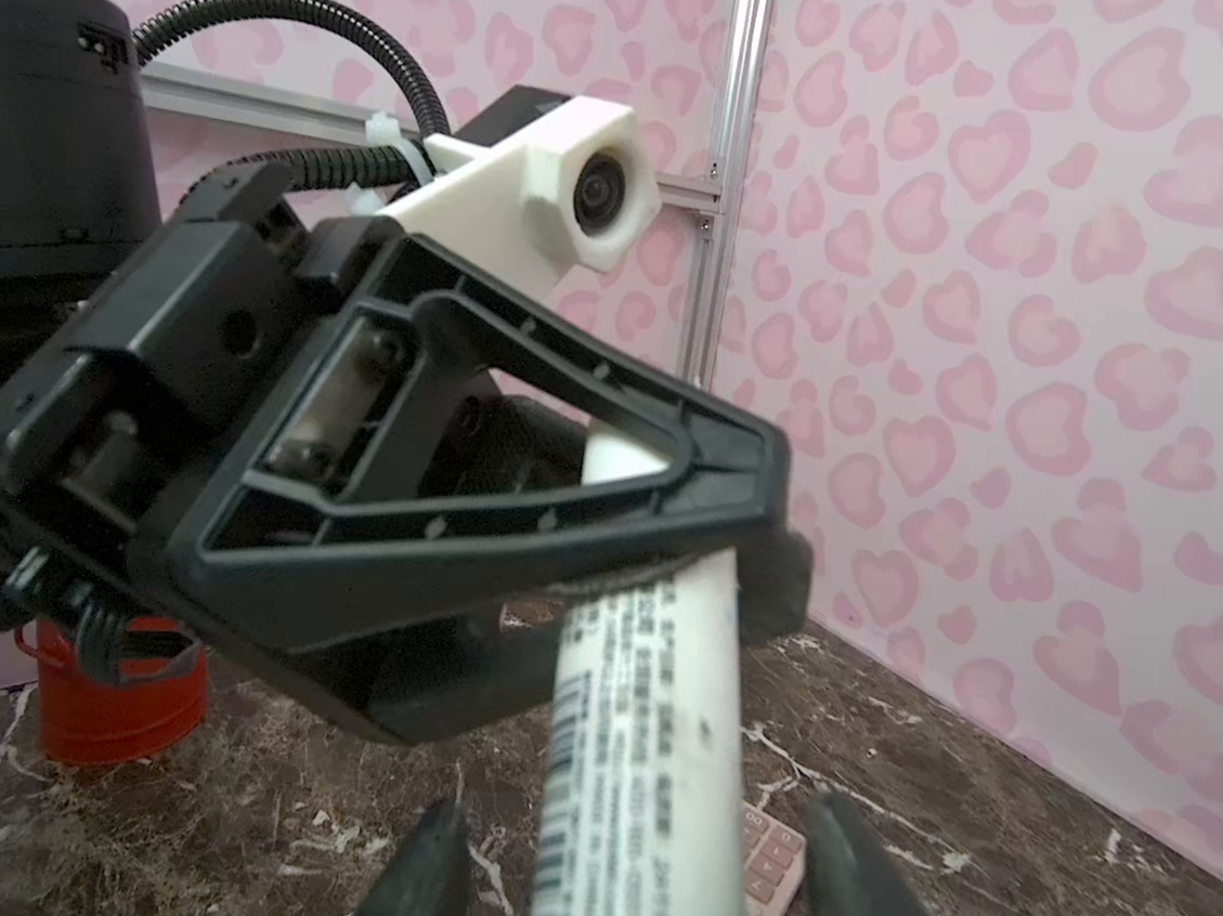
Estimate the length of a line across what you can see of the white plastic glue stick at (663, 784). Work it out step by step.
Real size: about 2.3 cm
Edge pixels: (545, 784), (741, 784)
Size in the image = 741 - 545 = 196 px
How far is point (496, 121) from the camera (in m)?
0.183
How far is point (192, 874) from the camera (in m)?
0.384
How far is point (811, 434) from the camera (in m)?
0.793
